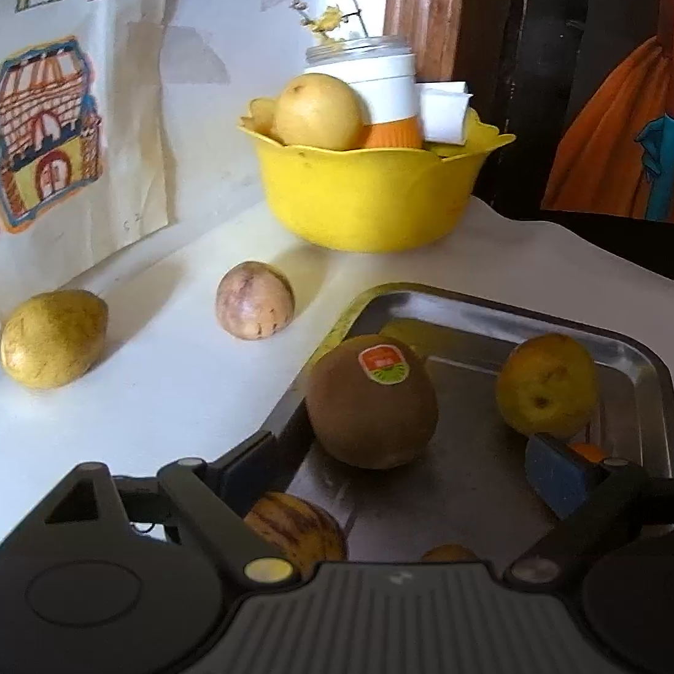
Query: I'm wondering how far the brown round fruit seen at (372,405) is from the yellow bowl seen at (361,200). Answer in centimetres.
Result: 16.2 cm
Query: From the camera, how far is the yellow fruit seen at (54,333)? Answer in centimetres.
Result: 18.8 cm
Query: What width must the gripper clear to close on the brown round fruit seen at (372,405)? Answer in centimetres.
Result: 5.5 cm
